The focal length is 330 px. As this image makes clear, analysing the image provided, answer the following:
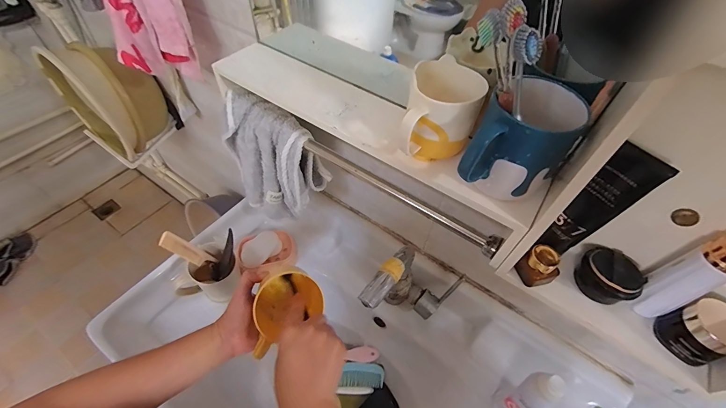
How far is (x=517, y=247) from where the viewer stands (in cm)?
36.8

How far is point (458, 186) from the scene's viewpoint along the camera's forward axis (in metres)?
0.38

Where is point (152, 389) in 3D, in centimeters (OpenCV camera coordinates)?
(-24.1, 21.2, 37.6)

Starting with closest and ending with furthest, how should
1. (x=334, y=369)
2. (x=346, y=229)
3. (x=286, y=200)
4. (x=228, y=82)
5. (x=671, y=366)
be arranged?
(x=334, y=369) → (x=671, y=366) → (x=228, y=82) → (x=286, y=200) → (x=346, y=229)

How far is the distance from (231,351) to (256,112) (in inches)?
14.05

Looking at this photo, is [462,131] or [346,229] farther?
[346,229]

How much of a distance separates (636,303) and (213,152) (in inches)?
52.36

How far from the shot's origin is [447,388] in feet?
2.02

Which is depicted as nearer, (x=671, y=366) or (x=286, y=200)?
(x=671, y=366)

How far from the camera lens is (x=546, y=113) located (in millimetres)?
344

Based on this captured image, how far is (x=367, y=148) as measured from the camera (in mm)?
413

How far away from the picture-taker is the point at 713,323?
0.38m

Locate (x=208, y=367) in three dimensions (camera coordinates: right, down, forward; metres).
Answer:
(-0.201, 0.212, 0.427)

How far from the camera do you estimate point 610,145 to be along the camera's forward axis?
0.800ft

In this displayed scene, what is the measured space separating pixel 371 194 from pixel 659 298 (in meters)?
0.46

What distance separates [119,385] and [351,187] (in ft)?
1.50

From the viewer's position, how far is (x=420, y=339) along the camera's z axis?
0.67m

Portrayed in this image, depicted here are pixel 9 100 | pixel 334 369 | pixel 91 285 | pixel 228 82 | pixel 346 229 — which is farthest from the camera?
pixel 91 285

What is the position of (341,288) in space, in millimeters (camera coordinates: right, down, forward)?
(-47, 187, 723)

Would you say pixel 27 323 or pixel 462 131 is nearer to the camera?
pixel 462 131

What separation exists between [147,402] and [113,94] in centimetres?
80.1

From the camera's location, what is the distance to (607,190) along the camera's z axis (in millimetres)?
326

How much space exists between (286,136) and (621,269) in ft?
1.53
